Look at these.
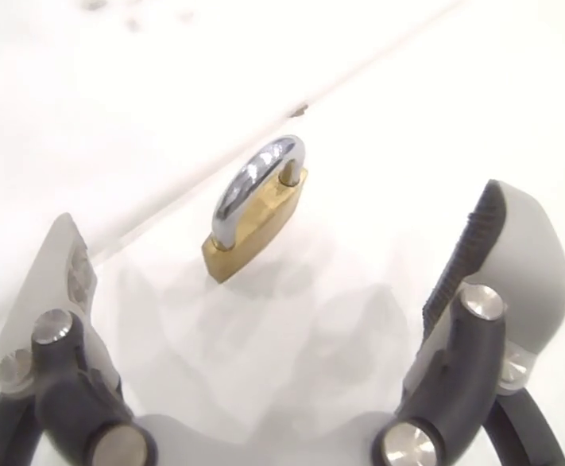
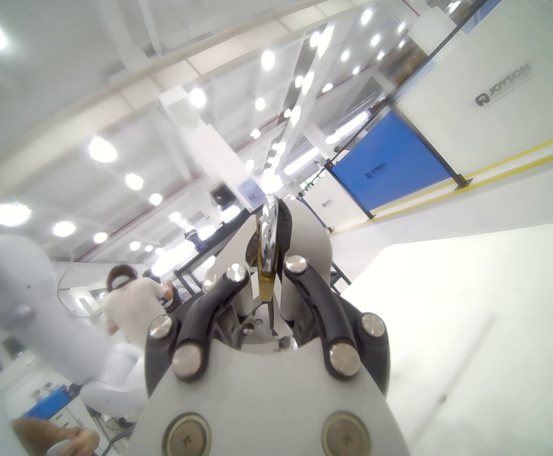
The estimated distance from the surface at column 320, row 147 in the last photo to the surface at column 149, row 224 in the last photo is 547.1 centimetres.
